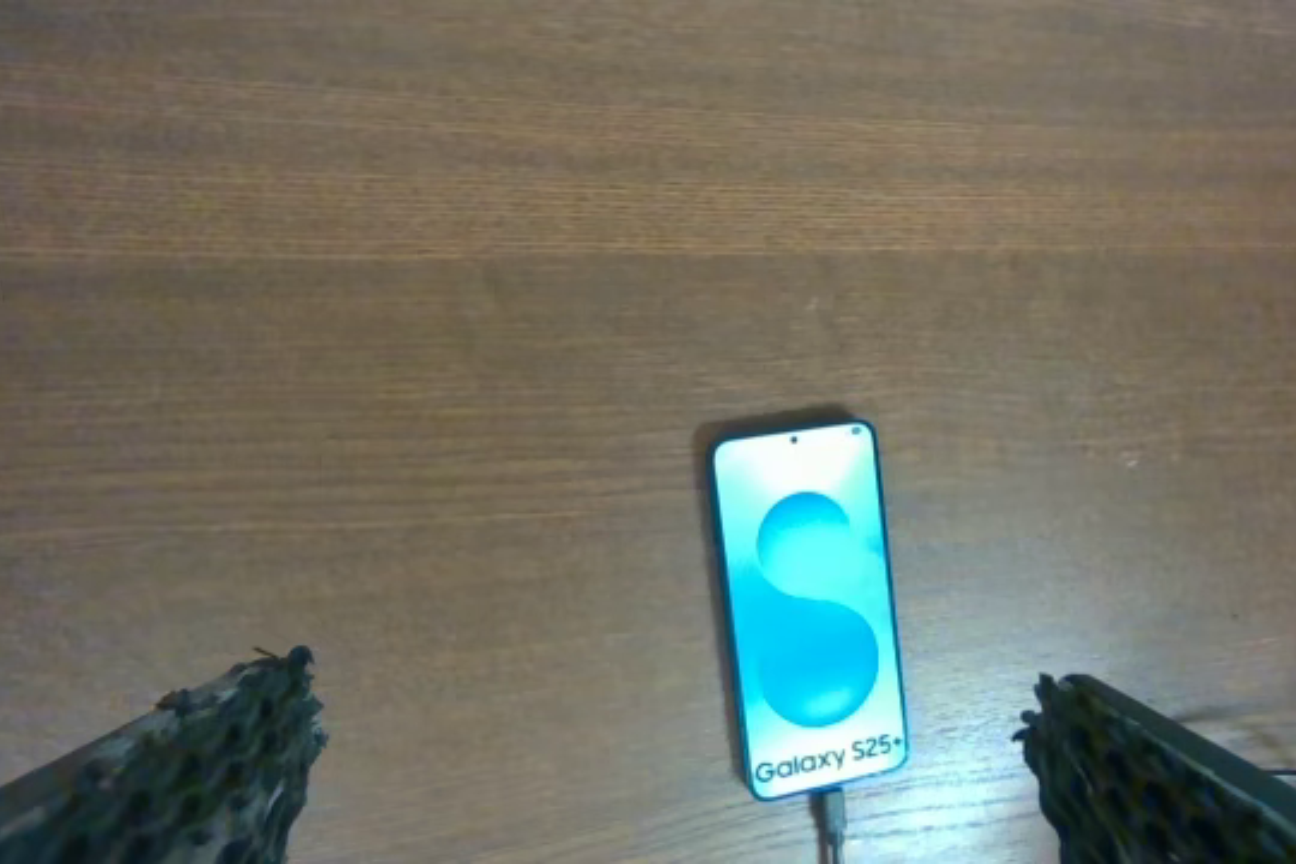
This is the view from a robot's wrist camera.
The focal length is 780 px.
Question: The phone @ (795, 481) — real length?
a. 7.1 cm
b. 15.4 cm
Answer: b

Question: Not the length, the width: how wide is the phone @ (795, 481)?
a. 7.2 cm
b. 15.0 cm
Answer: a

